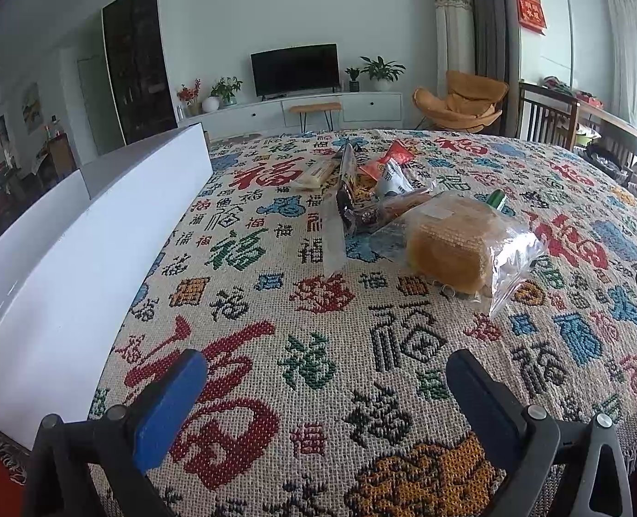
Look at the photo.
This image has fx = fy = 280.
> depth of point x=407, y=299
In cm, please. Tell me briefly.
Estimated at 20.5cm.
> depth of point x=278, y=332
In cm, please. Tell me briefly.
Estimated at 19.2cm.
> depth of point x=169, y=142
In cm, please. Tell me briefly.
Estimated at 31.2cm.
